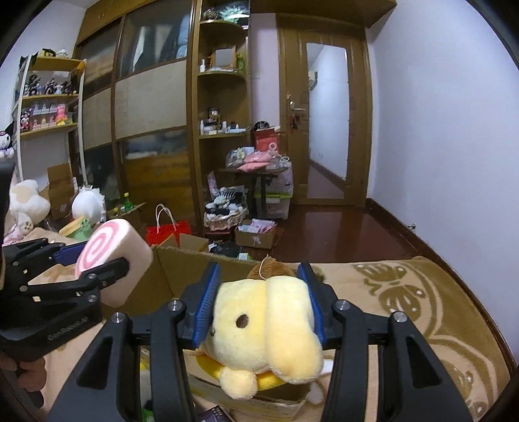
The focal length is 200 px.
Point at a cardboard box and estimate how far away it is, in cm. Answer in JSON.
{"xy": [263, 241], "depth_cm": 120.9}
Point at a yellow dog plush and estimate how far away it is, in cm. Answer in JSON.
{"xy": [262, 328], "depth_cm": 7.6}
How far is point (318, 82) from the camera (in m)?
1.51
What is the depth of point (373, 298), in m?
0.28
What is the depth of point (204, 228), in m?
1.29
